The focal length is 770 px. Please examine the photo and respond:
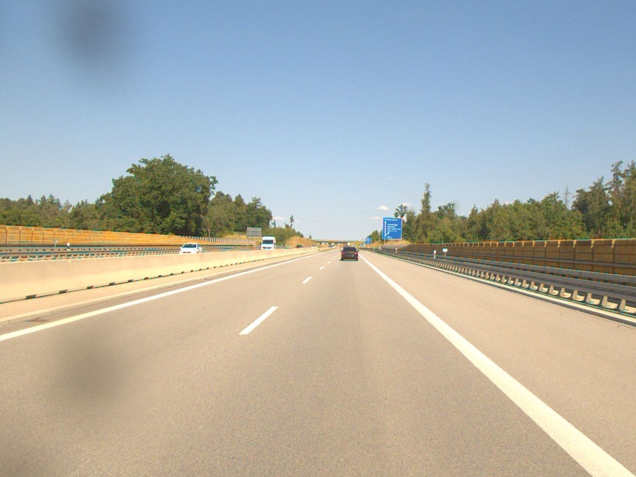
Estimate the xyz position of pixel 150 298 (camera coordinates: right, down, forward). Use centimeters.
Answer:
(-462, 158, 2165)

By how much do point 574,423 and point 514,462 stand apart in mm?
1517

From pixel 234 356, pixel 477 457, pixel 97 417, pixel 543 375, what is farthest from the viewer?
pixel 234 356

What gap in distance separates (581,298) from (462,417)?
1635cm

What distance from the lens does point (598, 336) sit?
13.1 metres

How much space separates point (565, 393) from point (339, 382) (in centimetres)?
247

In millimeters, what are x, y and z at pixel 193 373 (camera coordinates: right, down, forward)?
(-1471, 1526, 9222)

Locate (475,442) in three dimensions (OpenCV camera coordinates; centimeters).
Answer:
(124, 154, 598)

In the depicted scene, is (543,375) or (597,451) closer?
(597,451)

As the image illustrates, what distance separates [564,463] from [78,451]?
11.6 feet

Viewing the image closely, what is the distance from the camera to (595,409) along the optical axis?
23.5 ft

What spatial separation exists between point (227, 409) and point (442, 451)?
7.62ft

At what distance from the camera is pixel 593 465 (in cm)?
535

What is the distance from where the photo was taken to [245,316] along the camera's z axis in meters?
16.5

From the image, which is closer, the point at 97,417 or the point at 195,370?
the point at 97,417

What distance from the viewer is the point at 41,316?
15733 mm

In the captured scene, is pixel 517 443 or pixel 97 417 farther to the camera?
pixel 97 417

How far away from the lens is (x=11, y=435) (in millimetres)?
6326

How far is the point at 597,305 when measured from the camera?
18932 mm

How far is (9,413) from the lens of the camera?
7083mm

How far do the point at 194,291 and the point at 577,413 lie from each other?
62.9 ft

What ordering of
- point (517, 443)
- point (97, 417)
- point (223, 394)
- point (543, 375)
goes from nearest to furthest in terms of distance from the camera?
point (517, 443), point (97, 417), point (223, 394), point (543, 375)

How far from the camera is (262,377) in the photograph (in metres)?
9.01
